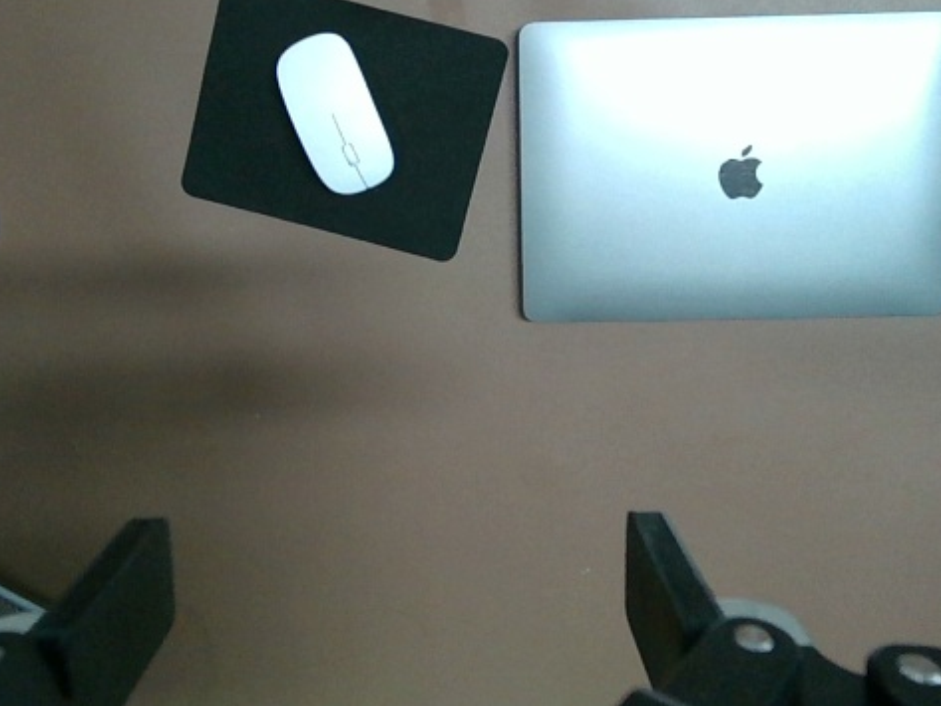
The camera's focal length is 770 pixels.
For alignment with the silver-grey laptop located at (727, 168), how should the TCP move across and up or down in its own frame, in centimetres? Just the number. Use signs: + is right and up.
[20.2, 8.0]
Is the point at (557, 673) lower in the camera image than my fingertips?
yes
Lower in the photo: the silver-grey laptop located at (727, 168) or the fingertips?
the fingertips
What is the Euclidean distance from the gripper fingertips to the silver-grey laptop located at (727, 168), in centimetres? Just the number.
43.9
